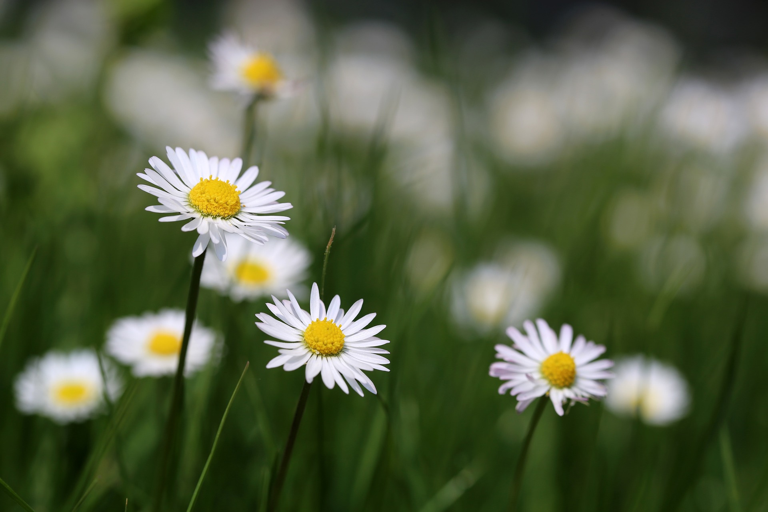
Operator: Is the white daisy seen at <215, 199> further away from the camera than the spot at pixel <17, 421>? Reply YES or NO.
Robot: NO
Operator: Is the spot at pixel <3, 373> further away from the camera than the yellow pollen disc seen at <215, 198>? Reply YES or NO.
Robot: YES
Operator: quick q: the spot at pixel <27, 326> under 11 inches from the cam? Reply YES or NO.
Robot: YES
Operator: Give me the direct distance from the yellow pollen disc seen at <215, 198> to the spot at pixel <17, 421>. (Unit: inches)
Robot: About 3.3 inches apart.
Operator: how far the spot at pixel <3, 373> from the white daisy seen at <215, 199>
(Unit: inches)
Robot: roughly 3.4 inches
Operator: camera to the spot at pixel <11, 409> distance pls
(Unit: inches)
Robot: Depth: 7.5 inches.
